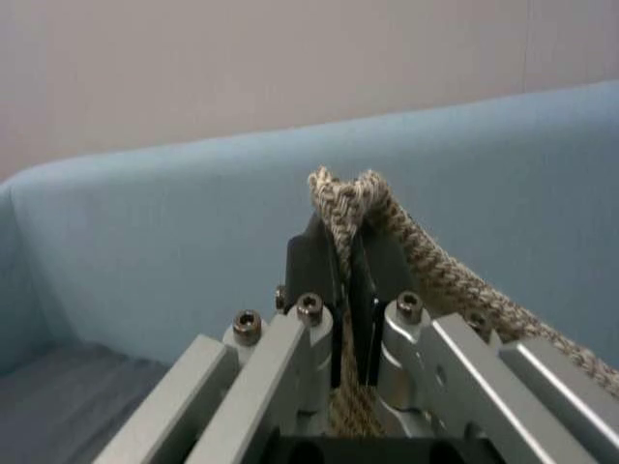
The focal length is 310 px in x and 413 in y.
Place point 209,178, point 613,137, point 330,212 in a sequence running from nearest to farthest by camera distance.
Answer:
point 330,212 < point 613,137 < point 209,178

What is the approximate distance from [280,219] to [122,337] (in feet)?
1.593

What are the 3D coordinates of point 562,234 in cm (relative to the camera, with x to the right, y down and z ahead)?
(35.0, 0.0, 42.3)

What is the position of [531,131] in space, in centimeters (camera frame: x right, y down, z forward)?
(29.6, -10.1, 40.7)

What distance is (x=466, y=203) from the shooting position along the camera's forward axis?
44.7 centimetres

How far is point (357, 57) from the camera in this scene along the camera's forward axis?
0.525m

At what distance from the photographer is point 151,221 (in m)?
0.614

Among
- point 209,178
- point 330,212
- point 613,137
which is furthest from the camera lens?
point 209,178

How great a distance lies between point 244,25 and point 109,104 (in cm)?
35.9

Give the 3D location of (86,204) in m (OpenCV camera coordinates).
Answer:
(-0.460, -0.047, 0.653)

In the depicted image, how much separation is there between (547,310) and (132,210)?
2.391 ft

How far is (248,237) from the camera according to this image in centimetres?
55.5

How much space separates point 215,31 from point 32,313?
0.680 metres

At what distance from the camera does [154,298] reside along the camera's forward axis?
2.178 ft

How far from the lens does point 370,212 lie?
0.127 meters

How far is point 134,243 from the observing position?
0.638 metres

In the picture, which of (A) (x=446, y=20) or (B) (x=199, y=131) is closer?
(A) (x=446, y=20)

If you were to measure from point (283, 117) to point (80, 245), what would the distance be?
500 millimetres

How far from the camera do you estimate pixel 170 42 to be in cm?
60.8

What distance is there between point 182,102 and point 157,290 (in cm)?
29.6

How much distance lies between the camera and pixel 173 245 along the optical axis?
0.610 metres
